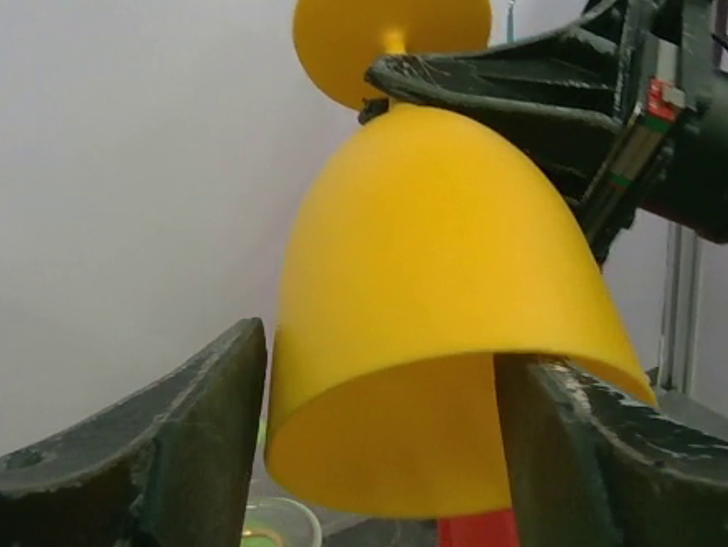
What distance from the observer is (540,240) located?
0.135 metres

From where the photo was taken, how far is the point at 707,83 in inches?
7.50

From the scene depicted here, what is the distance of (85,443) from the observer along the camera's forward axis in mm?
83

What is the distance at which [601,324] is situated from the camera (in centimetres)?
12.5

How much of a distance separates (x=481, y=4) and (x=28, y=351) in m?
0.448

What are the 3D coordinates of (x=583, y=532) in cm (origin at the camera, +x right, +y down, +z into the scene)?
(2.8, 3.3, 8.3)

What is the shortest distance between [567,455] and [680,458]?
0.020 m

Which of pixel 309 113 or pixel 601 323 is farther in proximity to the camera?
pixel 309 113

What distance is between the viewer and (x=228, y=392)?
0.372ft

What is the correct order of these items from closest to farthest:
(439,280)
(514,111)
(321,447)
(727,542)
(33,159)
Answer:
(727,542) < (439,280) < (321,447) < (514,111) < (33,159)

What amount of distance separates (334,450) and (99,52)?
1.362 feet

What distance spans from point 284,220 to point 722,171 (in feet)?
1.338

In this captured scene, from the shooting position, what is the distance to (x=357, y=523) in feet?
2.261

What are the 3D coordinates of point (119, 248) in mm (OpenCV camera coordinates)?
(-194, -20, 519)

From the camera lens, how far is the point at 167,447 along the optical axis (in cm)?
8.3

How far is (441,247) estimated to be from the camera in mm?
130

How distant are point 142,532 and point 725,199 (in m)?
0.208

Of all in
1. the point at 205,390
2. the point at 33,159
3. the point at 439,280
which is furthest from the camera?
the point at 33,159

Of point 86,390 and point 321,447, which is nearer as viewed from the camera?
point 321,447

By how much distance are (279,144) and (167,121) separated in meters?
0.093

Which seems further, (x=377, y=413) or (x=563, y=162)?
(x=563, y=162)

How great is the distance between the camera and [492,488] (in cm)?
16.9

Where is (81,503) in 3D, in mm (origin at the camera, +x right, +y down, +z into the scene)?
(-26, 21, 60)
